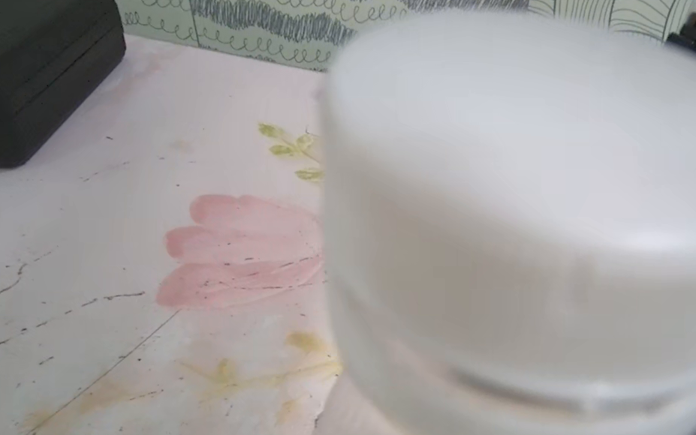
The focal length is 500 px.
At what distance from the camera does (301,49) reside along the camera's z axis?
0.624 m

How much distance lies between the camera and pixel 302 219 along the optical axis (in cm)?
36.6

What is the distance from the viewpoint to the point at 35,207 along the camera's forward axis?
14.49 inches

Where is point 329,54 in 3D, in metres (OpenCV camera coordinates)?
(-0.011, -0.168, 0.618)

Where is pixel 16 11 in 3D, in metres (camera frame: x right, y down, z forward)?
(-0.214, -0.124, 0.423)

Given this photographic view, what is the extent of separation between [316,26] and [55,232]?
355 mm

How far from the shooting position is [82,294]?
311mm

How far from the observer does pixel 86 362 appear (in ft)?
0.905

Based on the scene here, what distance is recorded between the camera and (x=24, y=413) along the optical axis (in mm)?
255

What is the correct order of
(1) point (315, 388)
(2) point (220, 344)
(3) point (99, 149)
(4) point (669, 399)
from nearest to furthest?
(4) point (669, 399) < (1) point (315, 388) < (2) point (220, 344) < (3) point (99, 149)

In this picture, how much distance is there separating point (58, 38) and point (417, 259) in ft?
1.453

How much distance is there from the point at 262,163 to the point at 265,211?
0.186ft

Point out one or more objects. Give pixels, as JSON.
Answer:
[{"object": "cap", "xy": [568, 201]}]

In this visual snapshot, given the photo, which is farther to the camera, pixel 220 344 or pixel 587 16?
pixel 587 16

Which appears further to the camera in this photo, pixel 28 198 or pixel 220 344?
pixel 28 198

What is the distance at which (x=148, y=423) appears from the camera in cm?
24.9

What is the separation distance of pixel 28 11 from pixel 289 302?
274 millimetres

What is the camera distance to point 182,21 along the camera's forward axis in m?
0.645
